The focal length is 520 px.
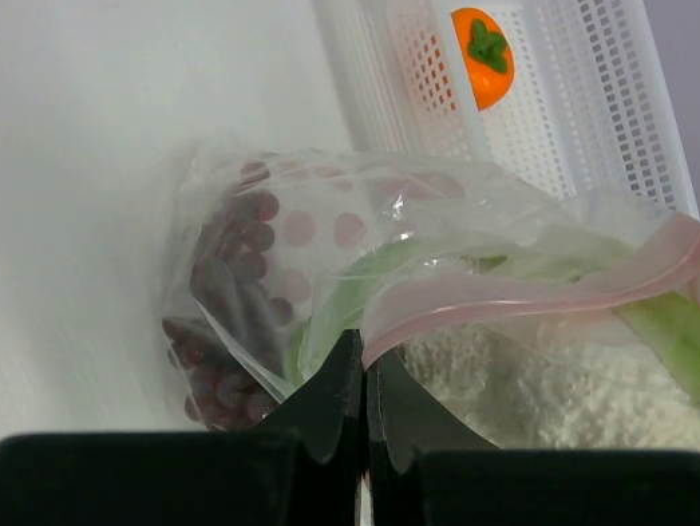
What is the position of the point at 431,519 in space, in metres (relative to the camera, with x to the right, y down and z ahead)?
(0.005, 0.016, 0.033)

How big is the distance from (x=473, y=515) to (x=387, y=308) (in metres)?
0.098

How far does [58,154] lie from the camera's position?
33.5 centimetres

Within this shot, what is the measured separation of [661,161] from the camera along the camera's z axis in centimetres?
50.9

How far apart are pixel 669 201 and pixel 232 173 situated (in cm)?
42.3

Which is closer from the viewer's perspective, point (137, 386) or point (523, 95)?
point (137, 386)

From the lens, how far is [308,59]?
0.433 m

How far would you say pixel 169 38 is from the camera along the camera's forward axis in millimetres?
379

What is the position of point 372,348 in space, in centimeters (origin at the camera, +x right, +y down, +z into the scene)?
(0.6, 2.1, 12.7)

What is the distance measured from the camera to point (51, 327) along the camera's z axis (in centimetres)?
32.0

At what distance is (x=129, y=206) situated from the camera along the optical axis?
351 mm

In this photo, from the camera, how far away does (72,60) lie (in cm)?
34.6

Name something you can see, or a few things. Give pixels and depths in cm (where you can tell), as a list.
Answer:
- pink zip strip (530,305): 12.2 cm
- zip-top bag (328,209)
- perforated white basket (596,101): 54.3 cm

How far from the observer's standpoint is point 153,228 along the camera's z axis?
1.169ft

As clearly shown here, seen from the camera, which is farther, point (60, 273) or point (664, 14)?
point (664, 14)

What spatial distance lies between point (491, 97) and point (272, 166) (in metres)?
0.206

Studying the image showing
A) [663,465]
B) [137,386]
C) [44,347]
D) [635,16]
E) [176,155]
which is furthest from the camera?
[635,16]

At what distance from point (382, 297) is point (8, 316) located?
0.903ft
